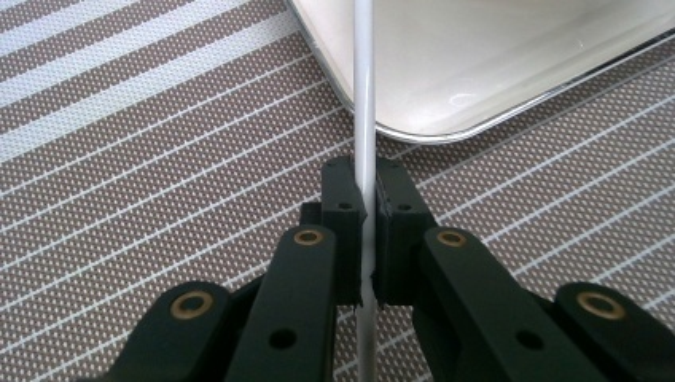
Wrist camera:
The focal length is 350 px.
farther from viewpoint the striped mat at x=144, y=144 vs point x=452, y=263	The striped mat at x=144, y=144.
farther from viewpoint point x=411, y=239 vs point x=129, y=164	Point x=129, y=164.
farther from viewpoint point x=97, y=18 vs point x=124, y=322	Point x=97, y=18.
